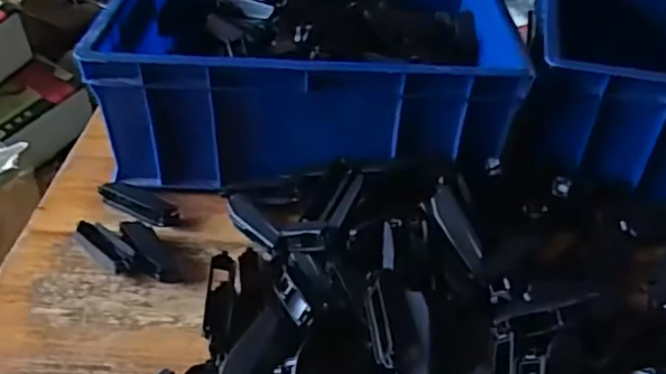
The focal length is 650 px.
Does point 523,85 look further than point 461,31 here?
No

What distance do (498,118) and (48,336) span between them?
0.364m

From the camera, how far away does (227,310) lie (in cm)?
41.7

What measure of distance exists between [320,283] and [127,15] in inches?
11.64

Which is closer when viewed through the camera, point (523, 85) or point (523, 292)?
point (523, 292)

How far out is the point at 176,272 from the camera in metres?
0.463

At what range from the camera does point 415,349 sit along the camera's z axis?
0.382 metres

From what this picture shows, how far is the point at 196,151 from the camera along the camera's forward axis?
0.530 metres

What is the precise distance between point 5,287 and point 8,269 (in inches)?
0.79

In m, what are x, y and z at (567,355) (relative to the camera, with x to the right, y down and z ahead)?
(0.140, 0.101, 0.383)

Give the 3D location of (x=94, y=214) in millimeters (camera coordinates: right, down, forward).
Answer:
(-201, 24, 546)

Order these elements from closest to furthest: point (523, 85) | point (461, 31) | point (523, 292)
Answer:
point (523, 292) → point (523, 85) → point (461, 31)

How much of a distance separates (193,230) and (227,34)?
0.617ft

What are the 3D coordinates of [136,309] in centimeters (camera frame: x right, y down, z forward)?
(-13.9, 8.7, 45.2)

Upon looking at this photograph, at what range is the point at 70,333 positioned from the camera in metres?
0.435

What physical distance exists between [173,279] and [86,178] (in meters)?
0.169

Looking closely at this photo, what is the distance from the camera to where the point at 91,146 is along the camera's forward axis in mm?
610

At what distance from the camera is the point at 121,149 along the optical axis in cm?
53.5

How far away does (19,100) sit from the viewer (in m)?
1.291

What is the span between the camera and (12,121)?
125.8 cm

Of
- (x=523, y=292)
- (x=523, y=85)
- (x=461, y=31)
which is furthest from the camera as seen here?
(x=461, y=31)

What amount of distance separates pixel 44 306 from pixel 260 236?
0.162 metres

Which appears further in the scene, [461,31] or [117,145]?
[461,31]
